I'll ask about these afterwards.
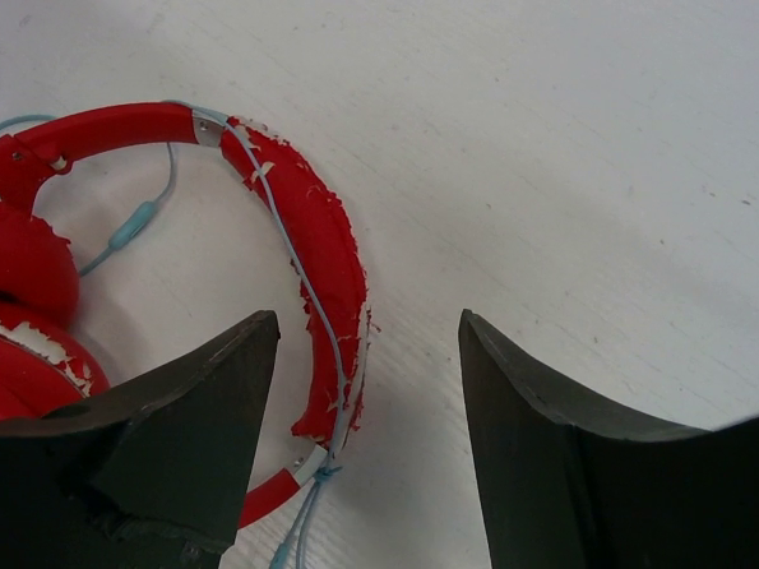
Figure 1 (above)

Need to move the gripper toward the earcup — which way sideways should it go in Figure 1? left
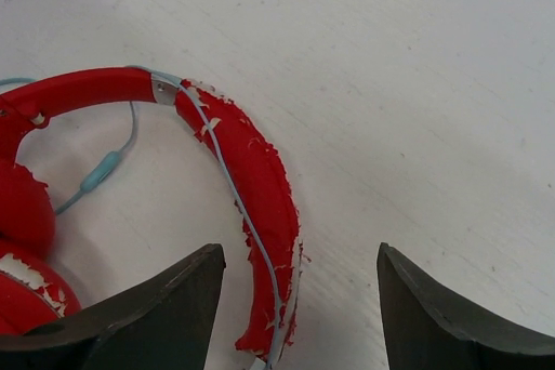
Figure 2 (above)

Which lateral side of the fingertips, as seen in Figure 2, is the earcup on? left
